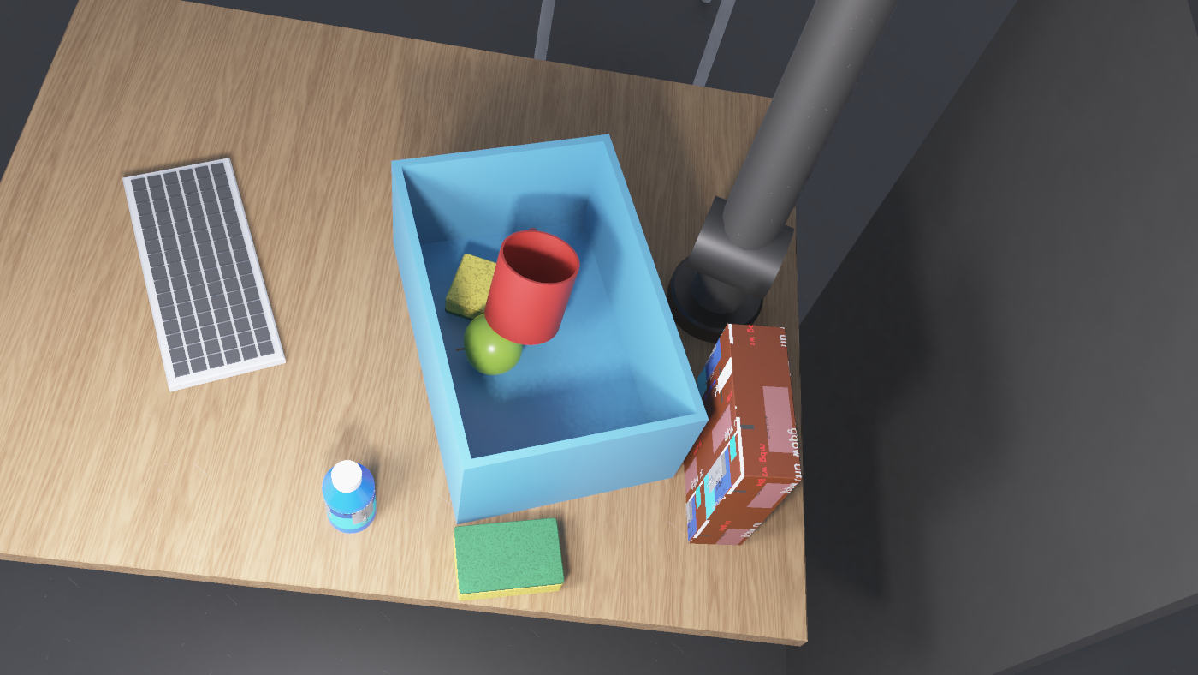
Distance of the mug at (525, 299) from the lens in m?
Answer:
Estimated at 1.15 m.
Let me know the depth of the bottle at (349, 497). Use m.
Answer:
About 1.07 m from the camera.
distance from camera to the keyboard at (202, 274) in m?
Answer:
Somewhere near 1.25 m.
